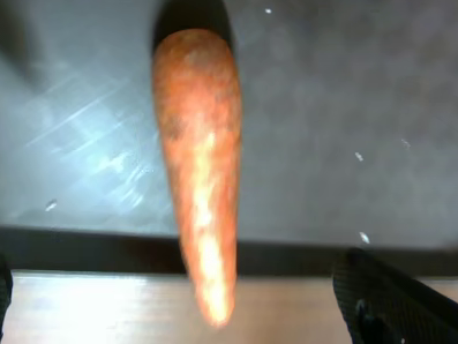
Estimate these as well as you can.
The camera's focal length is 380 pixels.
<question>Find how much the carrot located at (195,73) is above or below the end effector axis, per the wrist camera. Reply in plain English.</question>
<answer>Go 4.2 cm up.</answer>
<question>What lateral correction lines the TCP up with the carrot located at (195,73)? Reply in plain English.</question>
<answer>0.7 cm to the right, approximately.</answer>
